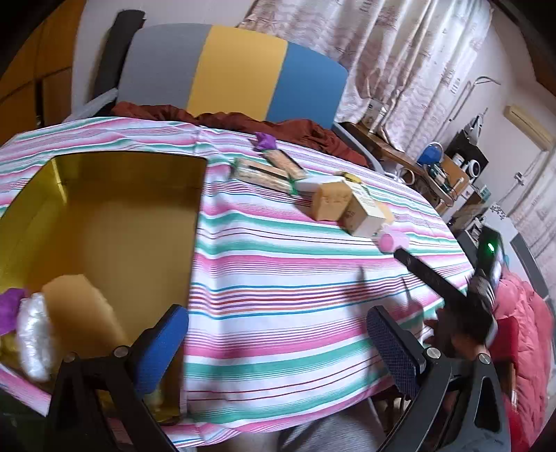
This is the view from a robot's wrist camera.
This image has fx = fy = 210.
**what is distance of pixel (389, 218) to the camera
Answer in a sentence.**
The distance from the camera to pixel (389, 218) is 38.7 cm.

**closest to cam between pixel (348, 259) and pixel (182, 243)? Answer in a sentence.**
Comparing how far pixel (348, 259) and pixel (182, 243) are from the camera, the nearer is pixel (182, 243).

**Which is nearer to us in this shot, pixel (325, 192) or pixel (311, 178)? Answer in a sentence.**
Out of pixel (325, 192) and pixel (311, 178), closest to the camera is pixel (325, 192).

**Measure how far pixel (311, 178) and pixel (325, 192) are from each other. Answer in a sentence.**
Pixel (311, 178) and pixel (325, 192) are 9.5 cm apart.

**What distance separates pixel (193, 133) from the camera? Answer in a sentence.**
Pixel (193, 133) has a depth from the camera of 38.3 cm.

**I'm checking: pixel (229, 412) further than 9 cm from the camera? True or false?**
True.

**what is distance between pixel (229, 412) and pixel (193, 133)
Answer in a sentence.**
Measured in 3D, the distance from pixel (229, 412) to pixel (193, 133) is 46.8 cm.

